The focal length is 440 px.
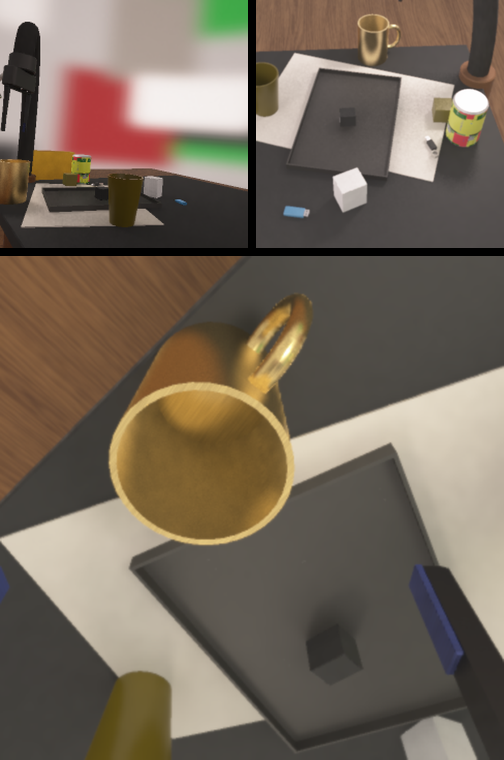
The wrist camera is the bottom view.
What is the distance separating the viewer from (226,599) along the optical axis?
37.0cm

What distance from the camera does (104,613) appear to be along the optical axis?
381 mm

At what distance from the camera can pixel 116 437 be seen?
6.98 inches

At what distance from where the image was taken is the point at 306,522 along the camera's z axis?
32.7 cm

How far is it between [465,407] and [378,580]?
0.149 meters

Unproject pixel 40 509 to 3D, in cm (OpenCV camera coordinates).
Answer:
(-15.7, 0.1, 32.2)

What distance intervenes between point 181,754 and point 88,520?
0.345 meters

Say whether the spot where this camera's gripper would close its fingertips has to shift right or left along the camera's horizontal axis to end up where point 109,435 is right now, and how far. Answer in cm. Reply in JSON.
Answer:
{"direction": "left", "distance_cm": 8.3}

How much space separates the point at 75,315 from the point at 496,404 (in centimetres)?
76.1

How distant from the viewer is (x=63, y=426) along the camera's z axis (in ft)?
3.025

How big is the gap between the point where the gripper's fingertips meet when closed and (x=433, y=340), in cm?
22.2

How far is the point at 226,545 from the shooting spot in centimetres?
33.8

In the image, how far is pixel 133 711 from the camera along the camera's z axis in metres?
0.388

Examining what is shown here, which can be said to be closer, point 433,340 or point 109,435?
point 433,340

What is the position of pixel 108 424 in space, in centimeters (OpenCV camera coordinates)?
(-9.4, -5.4, 28.6)

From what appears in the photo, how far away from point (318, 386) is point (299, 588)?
0.167m

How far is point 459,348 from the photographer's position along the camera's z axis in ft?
0.871

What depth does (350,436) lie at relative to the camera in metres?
0.293

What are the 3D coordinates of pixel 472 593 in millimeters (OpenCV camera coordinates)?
(184, 72, 378)

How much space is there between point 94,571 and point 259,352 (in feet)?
0.730

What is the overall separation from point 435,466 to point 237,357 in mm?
172
